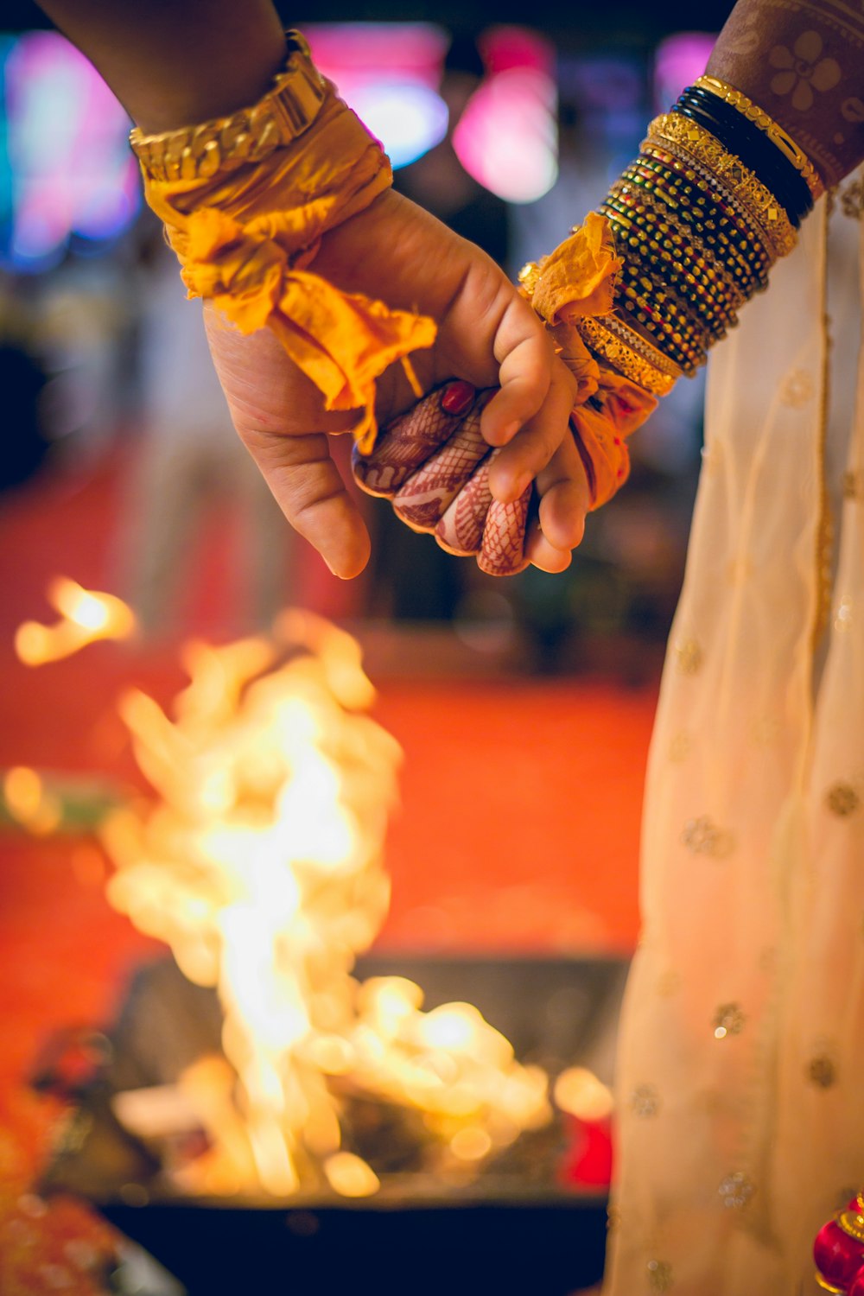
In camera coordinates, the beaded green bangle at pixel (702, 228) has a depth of sixty-six centimetres.
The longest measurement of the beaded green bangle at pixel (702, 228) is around seven centimetres.
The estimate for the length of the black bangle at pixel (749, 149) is six centimetres.
